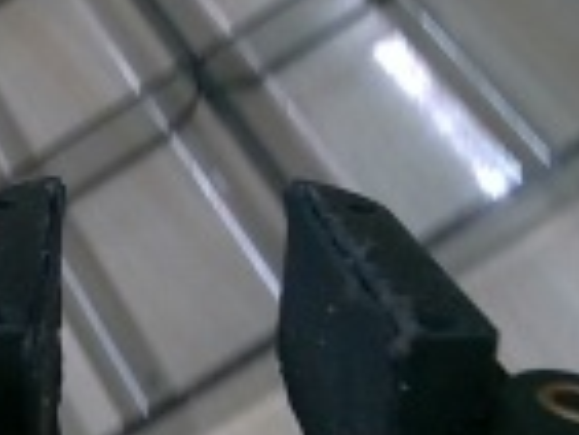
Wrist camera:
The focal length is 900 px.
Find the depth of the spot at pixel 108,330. approx. 19.6 cm
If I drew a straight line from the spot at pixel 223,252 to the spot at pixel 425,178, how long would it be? approx. 4.6 cm
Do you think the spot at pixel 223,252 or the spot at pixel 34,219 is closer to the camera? the spot at pixel 34,219
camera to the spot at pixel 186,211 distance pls approx. 20.3 cm
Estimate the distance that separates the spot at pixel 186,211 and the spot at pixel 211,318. approx. 2.5 cm
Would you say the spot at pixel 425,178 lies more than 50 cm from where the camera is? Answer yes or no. no
